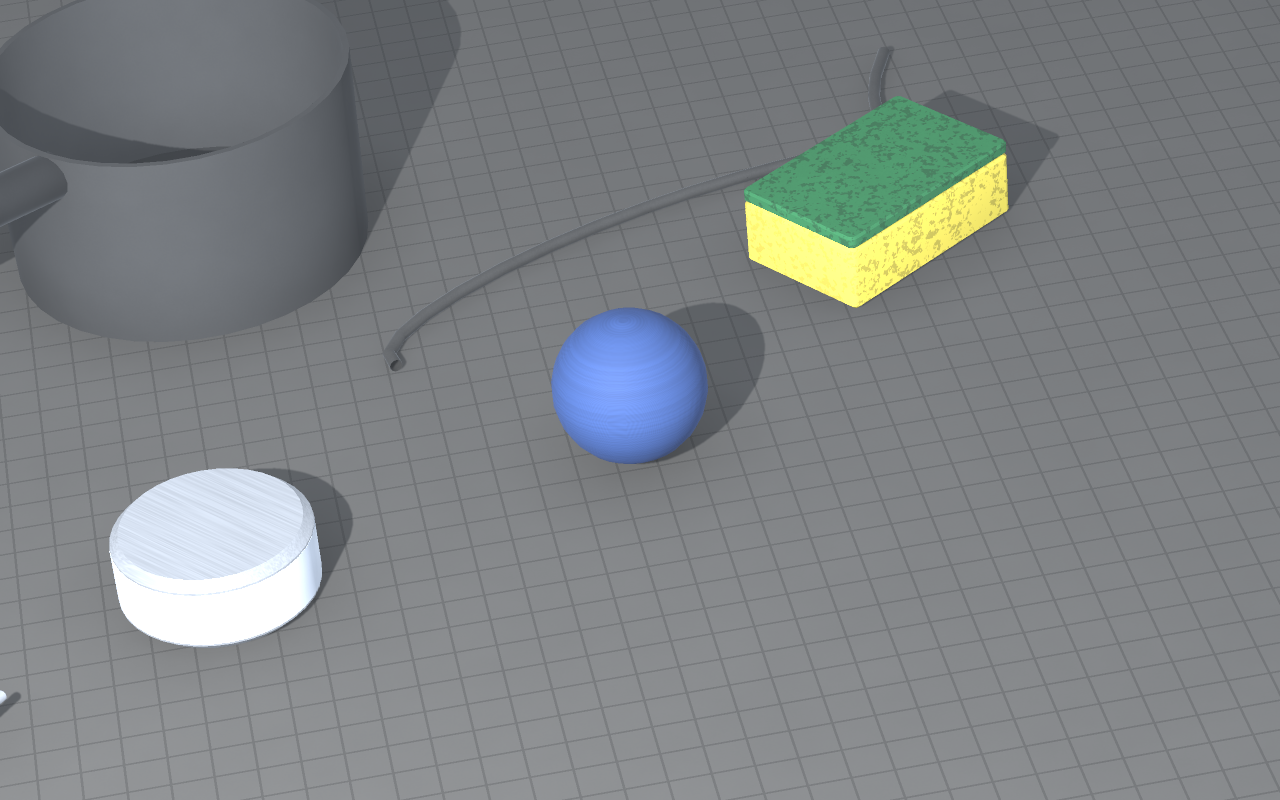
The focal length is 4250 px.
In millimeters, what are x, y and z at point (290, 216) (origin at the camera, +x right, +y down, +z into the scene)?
(-157, -83, 1913)

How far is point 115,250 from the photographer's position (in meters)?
1.90

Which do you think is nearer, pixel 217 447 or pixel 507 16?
pixel 217 447

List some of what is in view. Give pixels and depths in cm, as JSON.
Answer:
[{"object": "sponge", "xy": [876, 200], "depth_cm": 190.4}, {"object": "can", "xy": [216, 558], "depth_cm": 172.9}]

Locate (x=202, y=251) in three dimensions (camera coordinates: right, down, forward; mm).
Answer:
(-196, -66, 1900)

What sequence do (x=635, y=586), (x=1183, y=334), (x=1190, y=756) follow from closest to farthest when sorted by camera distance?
(x=1190, y=756)
(x=635, y=586)
(x=1183, y=334)

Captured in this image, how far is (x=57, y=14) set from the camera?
199.2cm

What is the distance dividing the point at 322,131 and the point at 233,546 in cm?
25.3

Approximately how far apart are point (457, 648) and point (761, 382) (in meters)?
0.22

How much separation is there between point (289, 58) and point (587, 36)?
7.08 inches

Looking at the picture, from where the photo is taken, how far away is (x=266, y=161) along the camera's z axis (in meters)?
1.89

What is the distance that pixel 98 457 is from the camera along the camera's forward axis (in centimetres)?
185.6

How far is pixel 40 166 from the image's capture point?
1878mm

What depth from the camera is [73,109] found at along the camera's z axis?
6.625 ft

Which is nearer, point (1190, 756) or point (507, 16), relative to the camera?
point (1190, 756)

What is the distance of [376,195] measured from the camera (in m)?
2.02

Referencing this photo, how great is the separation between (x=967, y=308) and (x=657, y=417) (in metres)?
0.19

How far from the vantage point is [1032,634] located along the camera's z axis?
1701 millimetres
